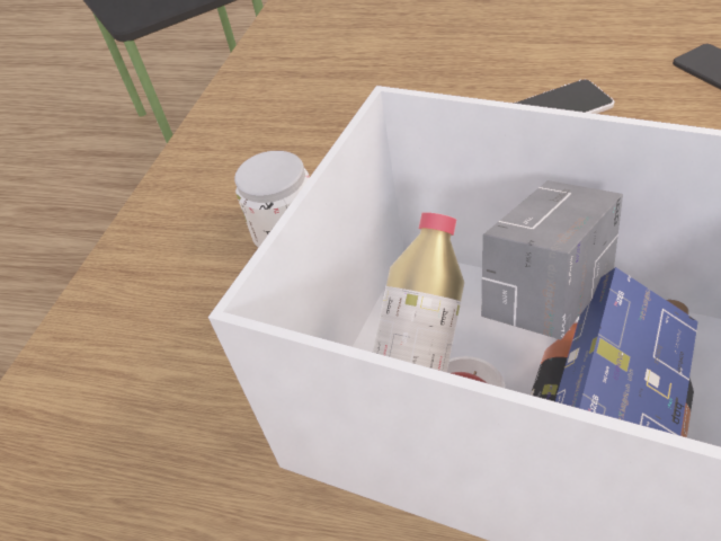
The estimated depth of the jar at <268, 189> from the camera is 0.789 m.
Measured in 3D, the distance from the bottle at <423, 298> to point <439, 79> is 0.610 m.
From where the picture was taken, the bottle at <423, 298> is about 0.552 m away.
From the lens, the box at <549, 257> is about 0.510 m away.
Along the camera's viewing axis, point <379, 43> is 1.171 m out.
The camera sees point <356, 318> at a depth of 0.733 m.
